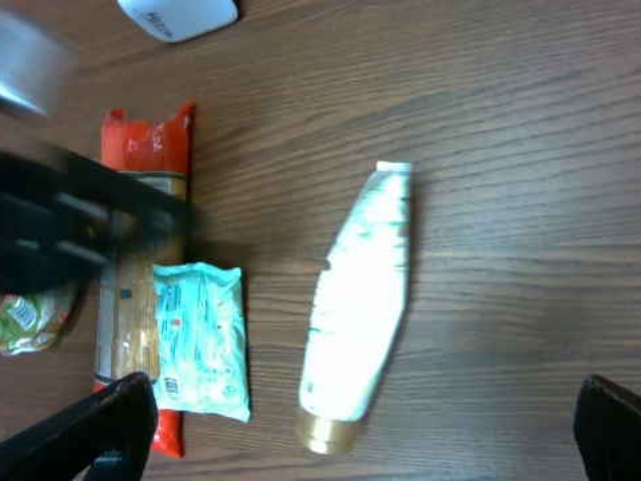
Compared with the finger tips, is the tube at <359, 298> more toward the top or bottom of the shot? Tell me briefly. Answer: The tube at <359, 298> is closer to the top edge than the finger tips.
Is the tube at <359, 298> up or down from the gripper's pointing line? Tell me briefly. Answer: You'd move down.
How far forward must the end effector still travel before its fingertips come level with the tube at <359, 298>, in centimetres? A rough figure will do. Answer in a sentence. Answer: In the pointing direction, the distance still to close between the jaws and the tube at <359, 298> is 19 centimetres.
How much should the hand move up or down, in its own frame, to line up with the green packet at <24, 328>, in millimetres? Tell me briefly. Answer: It's 173 millimetres down in the gripper's frame.
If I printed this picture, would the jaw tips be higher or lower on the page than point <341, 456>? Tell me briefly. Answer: In the picture, the jaw tips appear higher than point <341, 456>.
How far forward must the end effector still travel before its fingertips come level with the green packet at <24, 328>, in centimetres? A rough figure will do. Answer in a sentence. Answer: In the pointing direction, the distance still to close between the jaws and the green packet at <24, 328> is 26 centimetres.
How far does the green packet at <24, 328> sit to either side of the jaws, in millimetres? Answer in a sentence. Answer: The off-center distance of the green packet at <24, 328> from the gripper centerline is 320 millimetres to the left.
